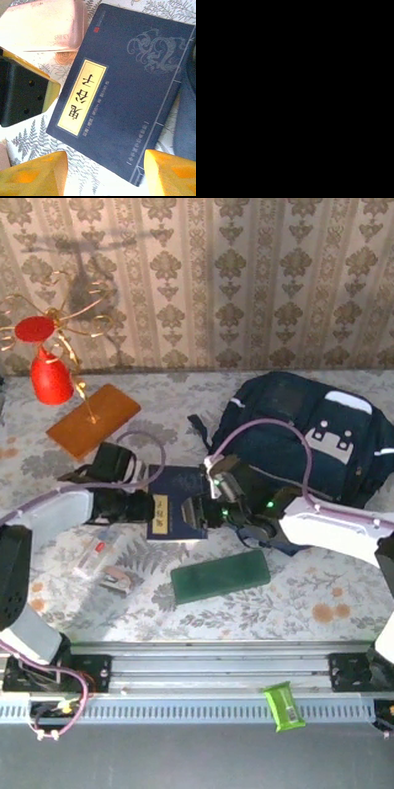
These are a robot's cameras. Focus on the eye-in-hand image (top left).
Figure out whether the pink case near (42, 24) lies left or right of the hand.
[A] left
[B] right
A
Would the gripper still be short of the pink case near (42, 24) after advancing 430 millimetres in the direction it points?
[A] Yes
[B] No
B
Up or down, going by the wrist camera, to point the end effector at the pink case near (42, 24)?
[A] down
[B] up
B
